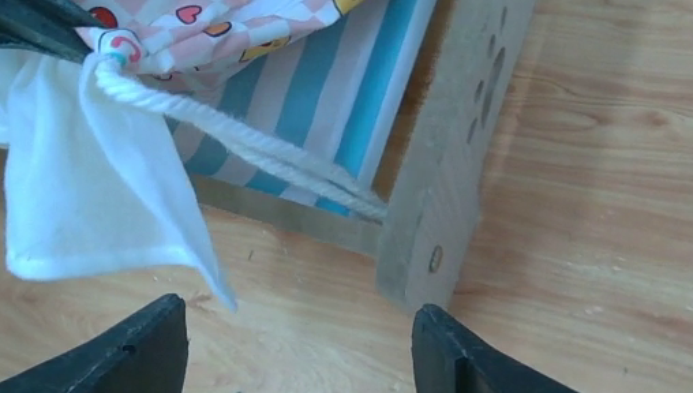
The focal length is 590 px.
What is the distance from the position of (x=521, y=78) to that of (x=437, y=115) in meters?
0.18

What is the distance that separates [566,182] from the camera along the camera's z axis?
0.34m

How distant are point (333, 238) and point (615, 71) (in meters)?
0.22

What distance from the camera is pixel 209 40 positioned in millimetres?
210

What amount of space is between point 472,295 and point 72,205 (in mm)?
220

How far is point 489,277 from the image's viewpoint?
1.097 feet

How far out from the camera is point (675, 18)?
35.4 centimetres

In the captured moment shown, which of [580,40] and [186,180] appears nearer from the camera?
[186,180]

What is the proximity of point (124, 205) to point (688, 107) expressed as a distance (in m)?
0.30

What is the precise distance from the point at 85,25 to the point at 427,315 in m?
0.15

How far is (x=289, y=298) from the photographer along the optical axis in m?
0.36

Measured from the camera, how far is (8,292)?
414 mm

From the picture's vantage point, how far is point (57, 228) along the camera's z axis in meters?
0.20

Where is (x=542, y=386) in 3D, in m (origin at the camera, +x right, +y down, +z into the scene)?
(0.029, 0.029, 0.087)

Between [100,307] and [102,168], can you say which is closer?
[102,168]

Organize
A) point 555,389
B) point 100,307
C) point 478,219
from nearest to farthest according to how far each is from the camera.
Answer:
point 555,389
point 478,219
point 100,307

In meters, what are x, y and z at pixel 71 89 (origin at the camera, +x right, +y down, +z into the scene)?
(-0.098, -0.038, 0.206)

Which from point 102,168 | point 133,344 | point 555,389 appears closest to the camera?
point 555,389

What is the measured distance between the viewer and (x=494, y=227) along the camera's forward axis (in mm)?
342

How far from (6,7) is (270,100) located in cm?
13.0

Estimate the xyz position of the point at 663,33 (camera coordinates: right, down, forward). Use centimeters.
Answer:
(18.4, -9.4, 35.3)

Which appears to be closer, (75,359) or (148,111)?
(75,359)

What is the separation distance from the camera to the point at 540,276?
0.33m
